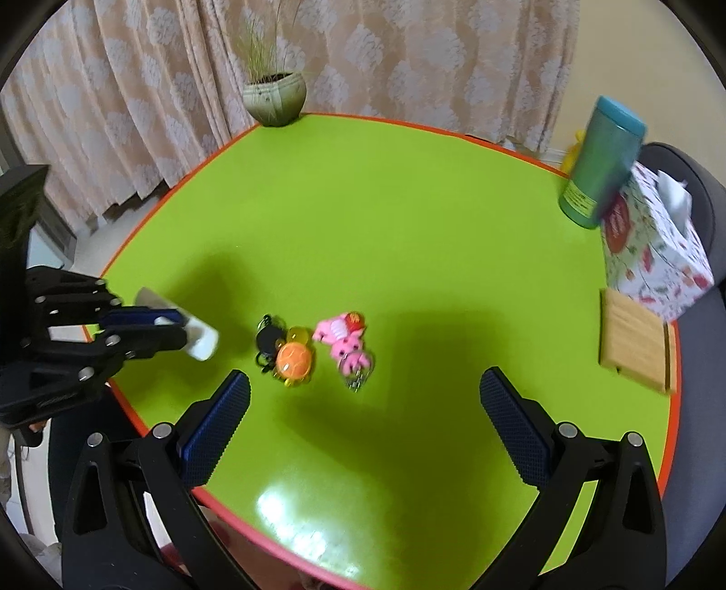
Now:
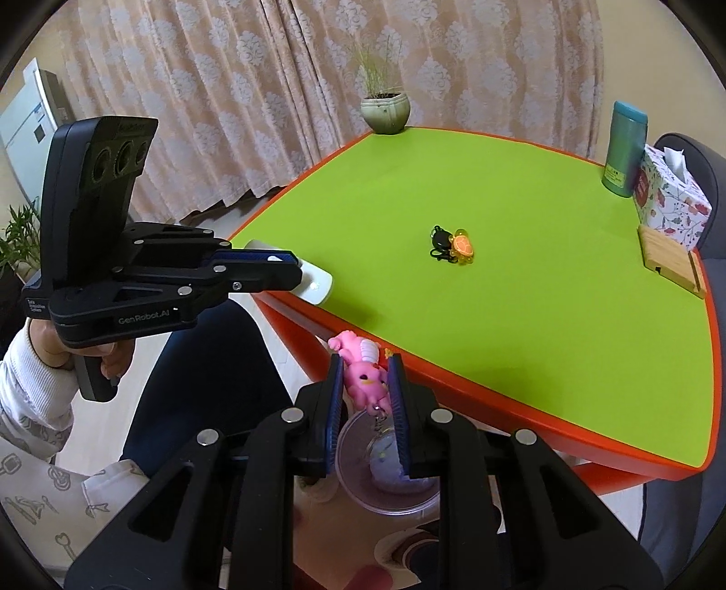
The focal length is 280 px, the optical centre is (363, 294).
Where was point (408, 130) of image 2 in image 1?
[303, 118]
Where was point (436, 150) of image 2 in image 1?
[323, 151]
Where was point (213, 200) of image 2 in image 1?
[129, 192]
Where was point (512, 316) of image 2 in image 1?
[353, 480]
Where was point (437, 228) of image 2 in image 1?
[266, 320]
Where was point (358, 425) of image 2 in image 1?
hidden
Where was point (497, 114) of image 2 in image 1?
[437, 89]
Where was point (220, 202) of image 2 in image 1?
[136, 194]
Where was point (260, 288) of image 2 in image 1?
moved
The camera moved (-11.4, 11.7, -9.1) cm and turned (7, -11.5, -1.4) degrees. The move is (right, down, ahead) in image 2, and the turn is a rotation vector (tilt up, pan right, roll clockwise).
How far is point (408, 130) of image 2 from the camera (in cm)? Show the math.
In image 1: (303, 118)
Lens distortion: too large to triangulate
Depth by eye ≈ 55.5 cm
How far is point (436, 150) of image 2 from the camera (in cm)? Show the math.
In image 1: (323, 151)
Lens distortion: too large to triangulate
Depth by eye ≈ 45.8 cm
